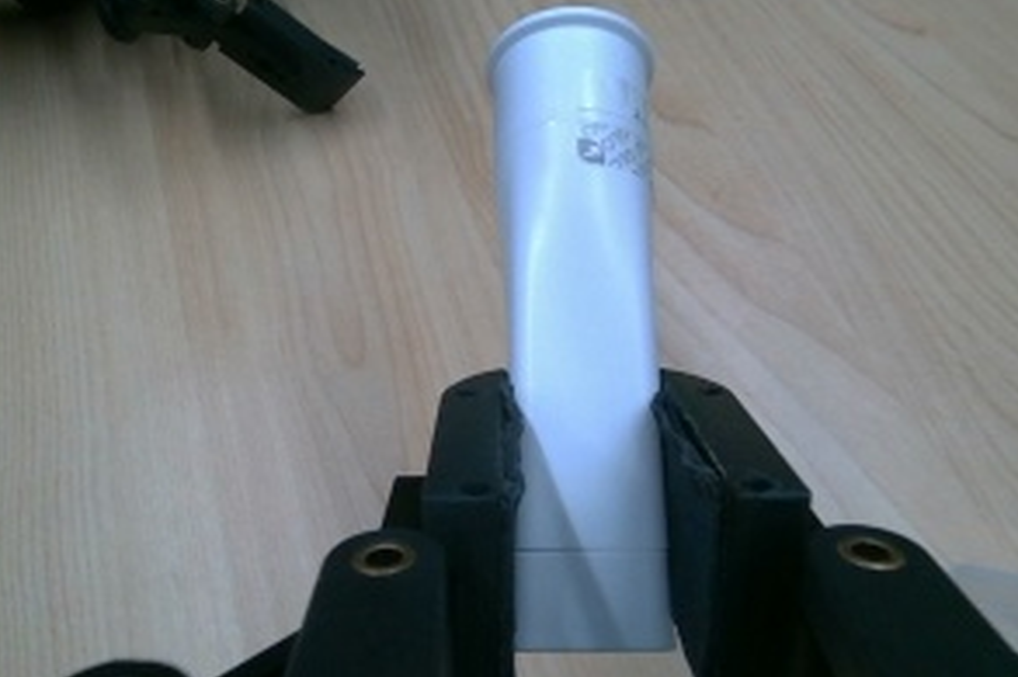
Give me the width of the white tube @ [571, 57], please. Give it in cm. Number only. 1.6
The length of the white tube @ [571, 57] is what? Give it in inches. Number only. 2.9
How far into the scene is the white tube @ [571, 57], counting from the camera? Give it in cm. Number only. 9.0
